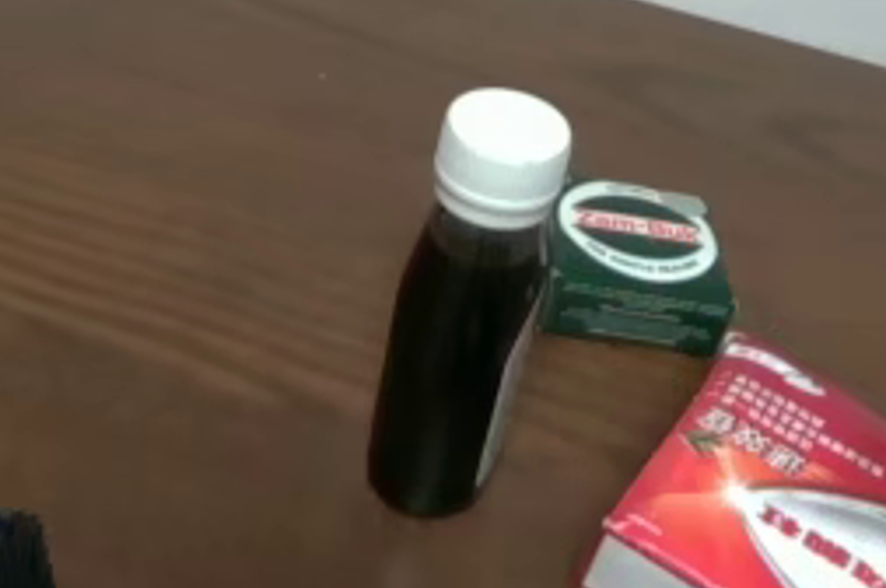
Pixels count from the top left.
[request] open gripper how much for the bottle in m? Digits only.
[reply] 0.033
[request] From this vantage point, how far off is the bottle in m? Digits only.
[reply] 0.263
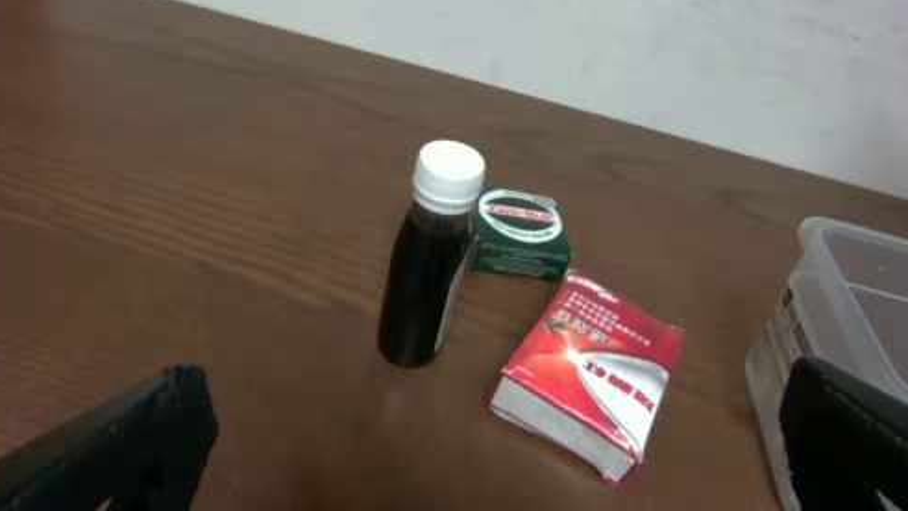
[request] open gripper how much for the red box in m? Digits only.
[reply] 0.066
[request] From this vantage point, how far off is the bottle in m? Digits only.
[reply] 0.267
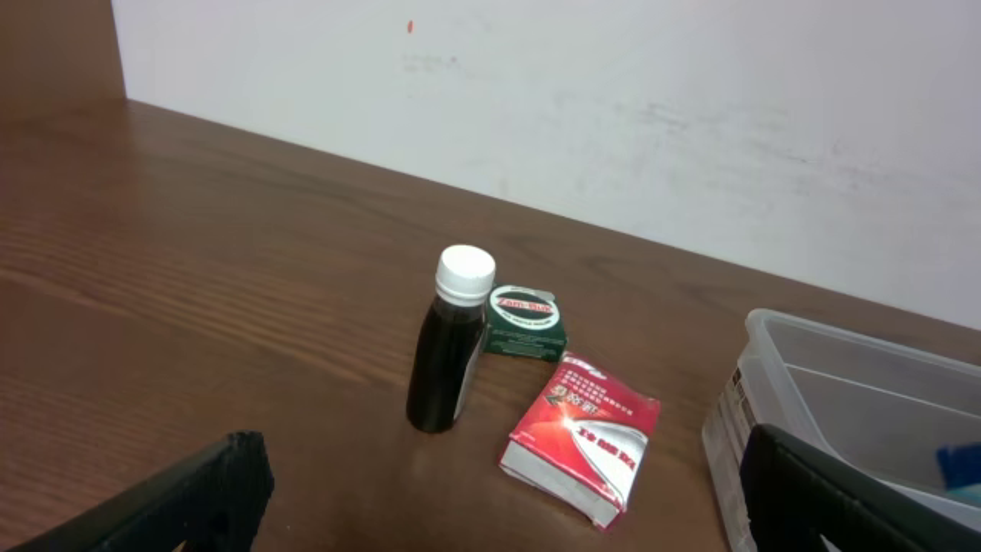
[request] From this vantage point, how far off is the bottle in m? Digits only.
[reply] 0.268
